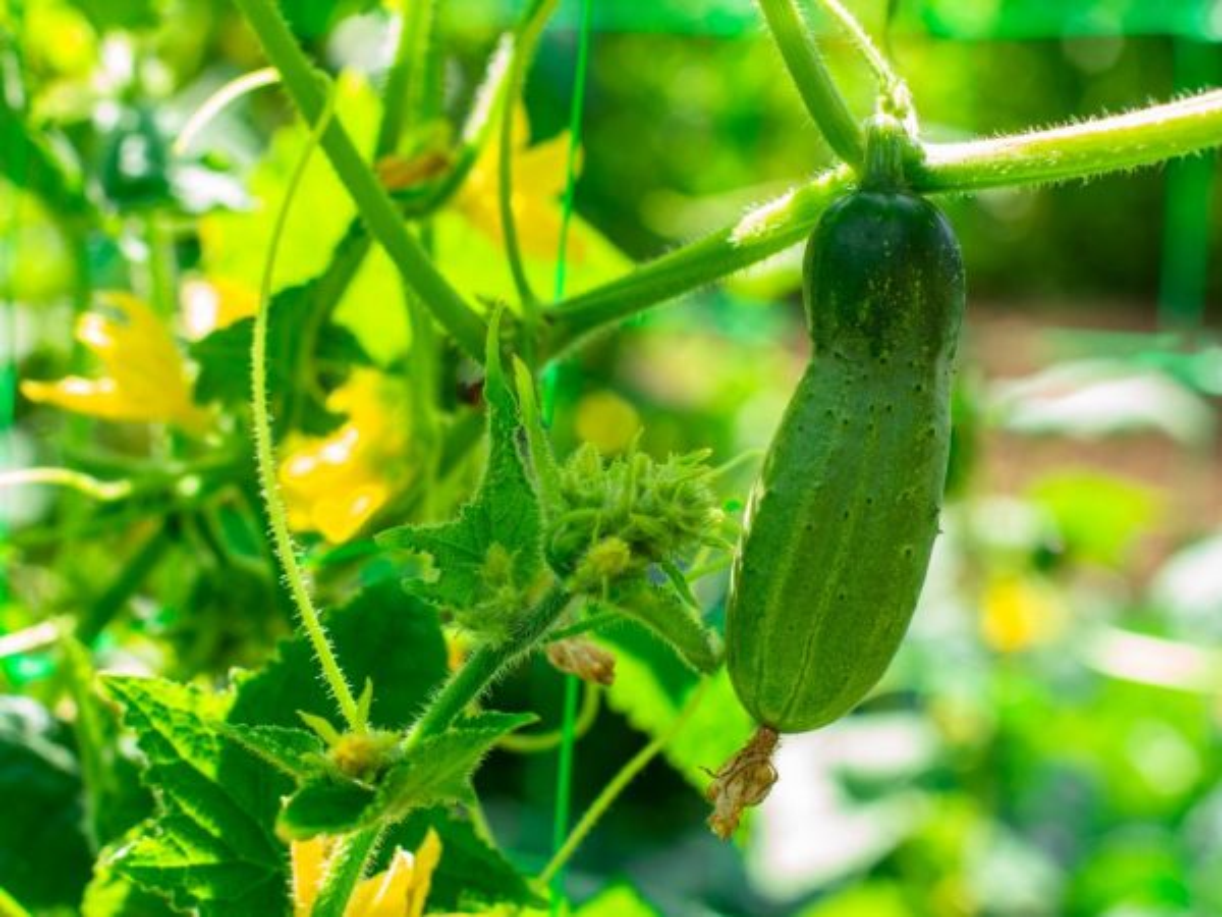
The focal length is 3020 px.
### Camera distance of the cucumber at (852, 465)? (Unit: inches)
Estimated at 21.3in.

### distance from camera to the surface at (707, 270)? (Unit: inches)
Around 23.9in.

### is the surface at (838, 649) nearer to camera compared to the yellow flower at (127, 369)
Yes.

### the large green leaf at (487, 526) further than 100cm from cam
No.

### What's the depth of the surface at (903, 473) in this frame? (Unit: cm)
I'd estimate 54.5cm.

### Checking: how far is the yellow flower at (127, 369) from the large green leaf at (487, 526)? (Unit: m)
0.212m

